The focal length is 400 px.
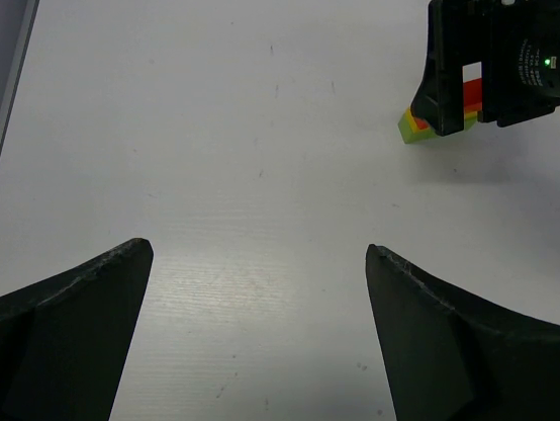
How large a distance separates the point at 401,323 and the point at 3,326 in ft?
0.302

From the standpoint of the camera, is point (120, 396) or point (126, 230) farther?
point (126, 230)

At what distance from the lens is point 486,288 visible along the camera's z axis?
387 mm

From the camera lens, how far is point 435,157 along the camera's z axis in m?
0.426

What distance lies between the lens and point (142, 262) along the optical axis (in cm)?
14.3

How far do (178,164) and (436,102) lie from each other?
0.260m

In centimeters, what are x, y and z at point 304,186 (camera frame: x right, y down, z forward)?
(2.6, -2.5, 41.7)

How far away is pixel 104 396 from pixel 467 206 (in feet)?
1.275

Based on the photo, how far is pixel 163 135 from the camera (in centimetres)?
43.4

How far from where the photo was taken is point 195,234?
403 mm

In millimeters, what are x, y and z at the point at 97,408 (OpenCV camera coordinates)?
(-50, 54, 108)

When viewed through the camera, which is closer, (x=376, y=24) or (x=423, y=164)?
(x=423, y=164)

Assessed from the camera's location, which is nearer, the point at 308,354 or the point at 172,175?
the point at 308,354

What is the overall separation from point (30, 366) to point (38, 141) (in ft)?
1.413

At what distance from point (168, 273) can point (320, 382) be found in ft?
0.582

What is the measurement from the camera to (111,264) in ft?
0.383

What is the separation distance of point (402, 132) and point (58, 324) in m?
0.402

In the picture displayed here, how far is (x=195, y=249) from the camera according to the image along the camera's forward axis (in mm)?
398

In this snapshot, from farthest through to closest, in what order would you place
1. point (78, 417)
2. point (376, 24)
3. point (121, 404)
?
1. point (376, 24)
2. point (121, 404)
3. point (78, 417)

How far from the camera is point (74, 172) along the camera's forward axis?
422 millimetres

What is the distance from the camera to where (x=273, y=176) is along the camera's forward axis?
42.0cm

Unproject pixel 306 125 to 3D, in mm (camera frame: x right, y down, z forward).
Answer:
(29, -93, 437)

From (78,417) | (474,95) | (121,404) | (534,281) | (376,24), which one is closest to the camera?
(78,417)
